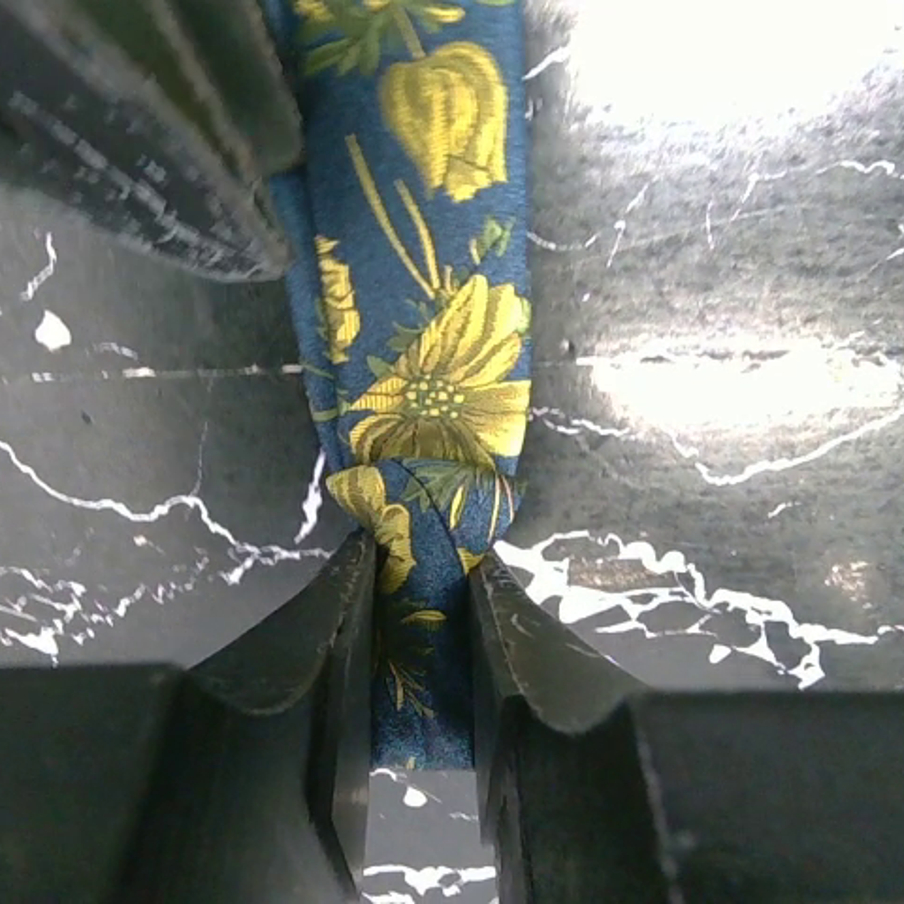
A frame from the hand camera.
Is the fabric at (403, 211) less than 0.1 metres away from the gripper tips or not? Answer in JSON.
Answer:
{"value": true}
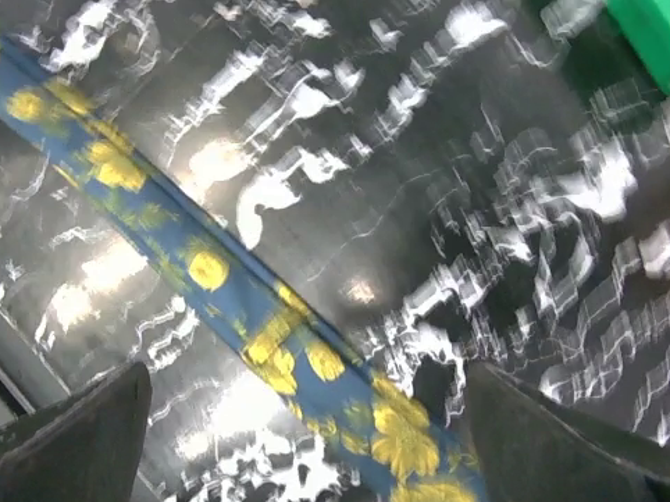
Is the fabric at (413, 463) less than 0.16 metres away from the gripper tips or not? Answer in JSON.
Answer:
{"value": false}
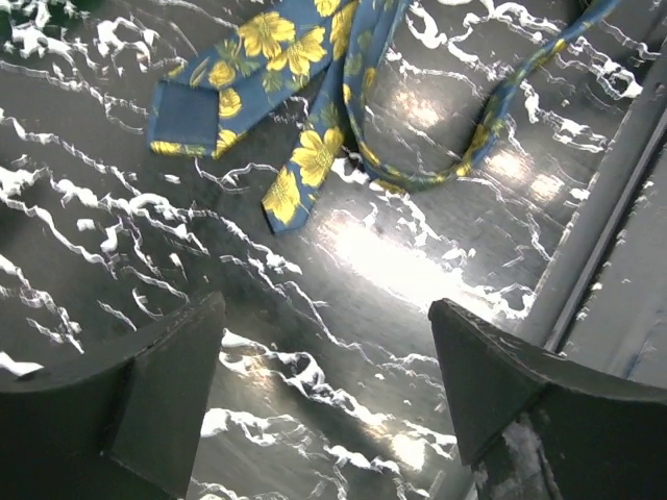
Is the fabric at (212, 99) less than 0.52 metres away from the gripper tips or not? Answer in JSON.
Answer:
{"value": true}
